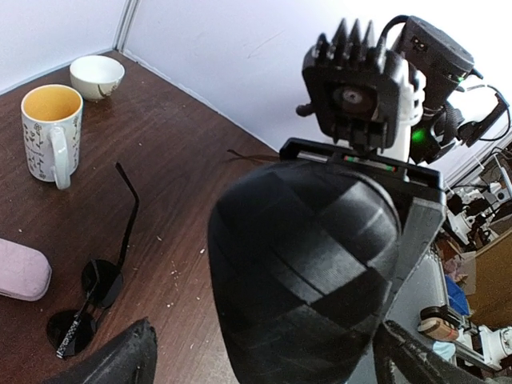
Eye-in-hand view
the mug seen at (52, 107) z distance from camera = 29.4 centimeters
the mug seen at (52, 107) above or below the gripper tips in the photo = Above
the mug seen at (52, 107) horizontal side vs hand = Left
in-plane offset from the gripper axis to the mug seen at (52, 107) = Left by 31.0 centimeters, up by 8.8 centimeters
